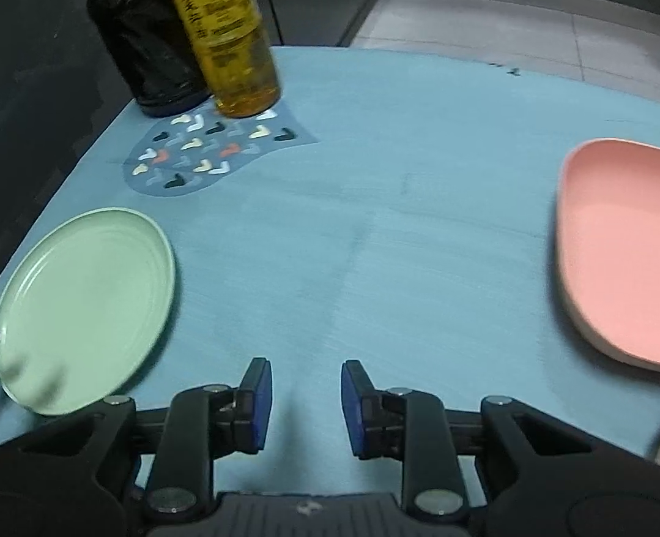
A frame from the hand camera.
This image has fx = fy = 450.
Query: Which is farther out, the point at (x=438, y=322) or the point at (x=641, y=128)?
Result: The point at (x=641, y=128)
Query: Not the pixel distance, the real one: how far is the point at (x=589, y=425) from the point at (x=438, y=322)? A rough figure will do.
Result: 0.09 m
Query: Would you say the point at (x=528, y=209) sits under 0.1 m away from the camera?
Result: No
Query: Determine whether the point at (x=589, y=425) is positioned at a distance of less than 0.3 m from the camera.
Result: Yes
